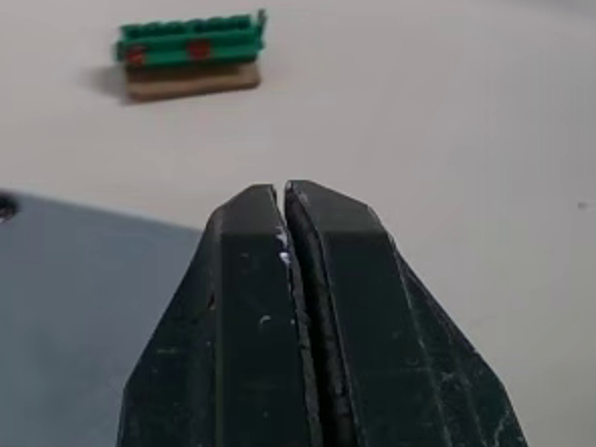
the lid near [5, 409] z distance from camera:
12.1 cm
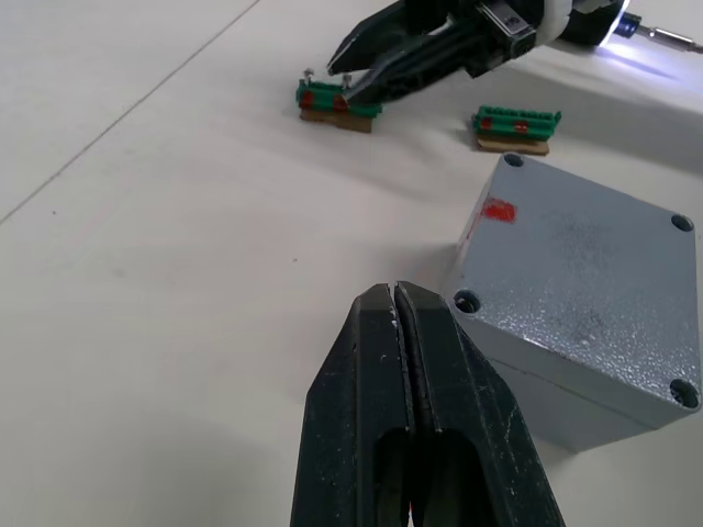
the flat lid near [592, 264] z distance from camera:
12.3 cm
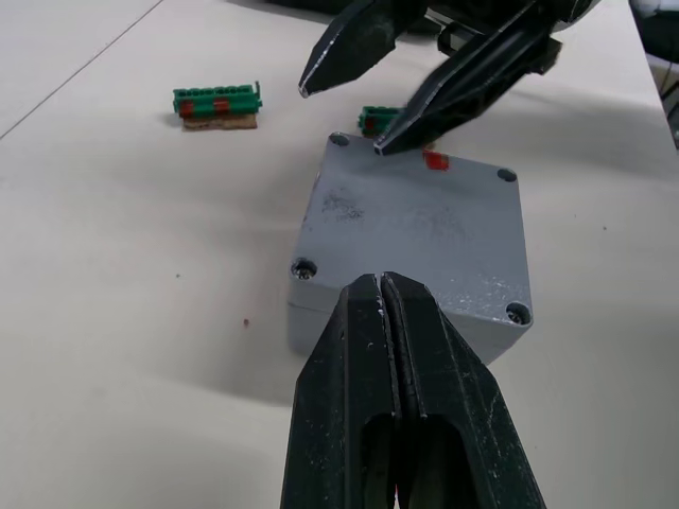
the spot at [335, 187] z distance from camera:
14.0 cm
